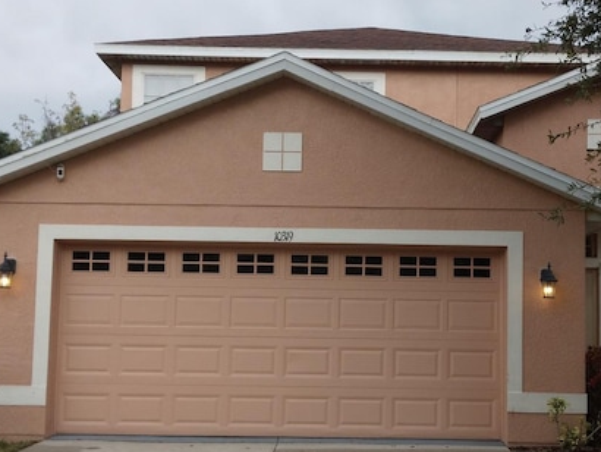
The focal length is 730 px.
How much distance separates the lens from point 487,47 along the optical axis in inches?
600

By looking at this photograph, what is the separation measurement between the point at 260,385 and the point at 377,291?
188 centimetres

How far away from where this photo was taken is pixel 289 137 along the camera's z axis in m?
9.26

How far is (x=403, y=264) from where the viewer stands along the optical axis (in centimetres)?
925

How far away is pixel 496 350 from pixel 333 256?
2.36 meters

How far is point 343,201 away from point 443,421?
3008 mm

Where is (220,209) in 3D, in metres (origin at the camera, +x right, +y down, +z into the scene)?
(-0.98, -0.20, 9.20)

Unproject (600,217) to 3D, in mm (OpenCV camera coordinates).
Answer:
(3748, -105, 8956)

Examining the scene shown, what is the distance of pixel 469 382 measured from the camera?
8.98 m

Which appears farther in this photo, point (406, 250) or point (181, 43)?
point (181, 43)

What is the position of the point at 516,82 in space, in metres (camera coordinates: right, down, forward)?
(4.44, -2.93, 14.92)

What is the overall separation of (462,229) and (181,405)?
162 inches

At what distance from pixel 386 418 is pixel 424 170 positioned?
3.12 metres

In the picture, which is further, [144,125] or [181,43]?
[181,43]

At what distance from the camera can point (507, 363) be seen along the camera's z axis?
28.7 ft

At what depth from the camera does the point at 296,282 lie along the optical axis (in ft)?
30.6

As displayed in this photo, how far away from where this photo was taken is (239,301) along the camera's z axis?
932cm

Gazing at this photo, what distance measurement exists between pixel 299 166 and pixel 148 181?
1.87 metres

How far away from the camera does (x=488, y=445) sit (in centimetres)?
869

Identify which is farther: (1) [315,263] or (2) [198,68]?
(2) [198,68]

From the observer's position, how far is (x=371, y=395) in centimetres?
906
